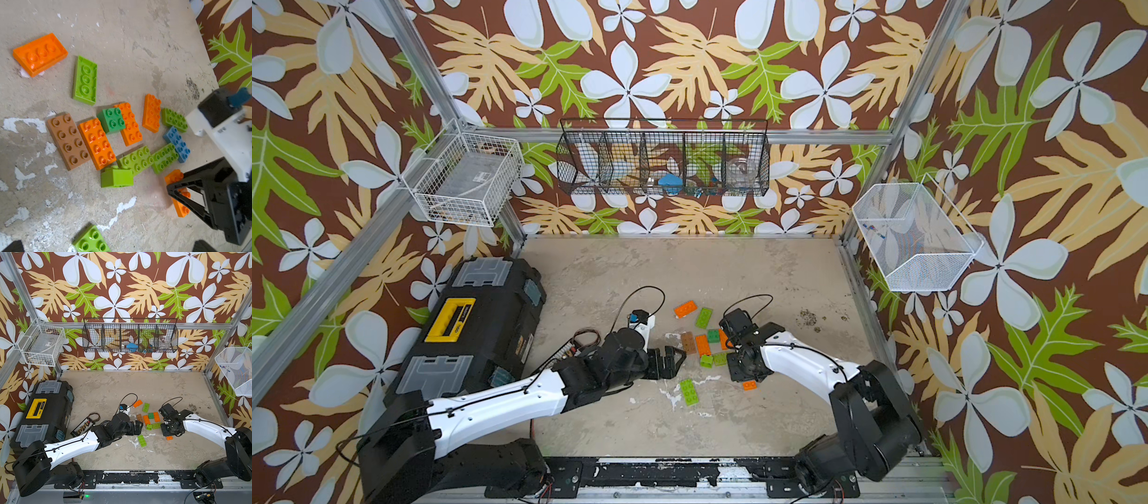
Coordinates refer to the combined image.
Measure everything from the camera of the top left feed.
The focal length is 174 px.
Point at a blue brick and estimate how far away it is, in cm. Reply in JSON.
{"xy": [177, 144], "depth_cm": 33.7}
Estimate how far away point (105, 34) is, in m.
0.312
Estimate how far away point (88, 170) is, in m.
0.235
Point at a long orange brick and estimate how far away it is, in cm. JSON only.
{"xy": [97, 143], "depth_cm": 24.0}
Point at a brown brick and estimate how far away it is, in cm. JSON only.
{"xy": [70, 141], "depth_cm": 21.9}
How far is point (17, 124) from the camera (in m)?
0.199
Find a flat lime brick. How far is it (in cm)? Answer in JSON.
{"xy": [165, 158], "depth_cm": 30.8}
